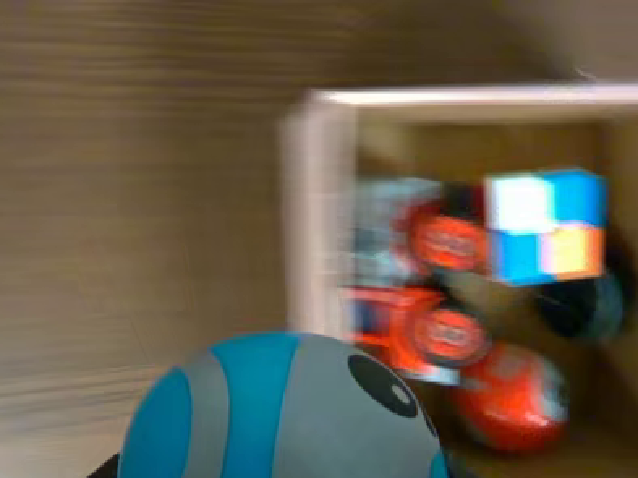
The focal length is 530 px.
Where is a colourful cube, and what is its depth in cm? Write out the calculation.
Pixel: (546, 204)
Opposite edges: (542, 171), (552, 281)
Size in pixels = √((552 − 542)² + (281 − 171)²) = 110 px
Physical size ≈ 5.4 cm
Depth = focal length × physical size / size in pixels = 530 × 5.4 / 110 = 26.0 cm
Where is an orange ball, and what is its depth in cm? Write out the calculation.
Pixel: (509, 394)
Opposite edges: (471, 433), (554, 368)
Size in pixels = √((554 − 471)² + (433 − 368)²) = 105 px
Physical size ≈ 5.6 cm
Depth = focal length × physical size / size in pixels = 530 × 5.6 / 105 = 28.3 cm
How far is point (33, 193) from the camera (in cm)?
27.2
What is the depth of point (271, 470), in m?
0.07
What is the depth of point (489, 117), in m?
0.26
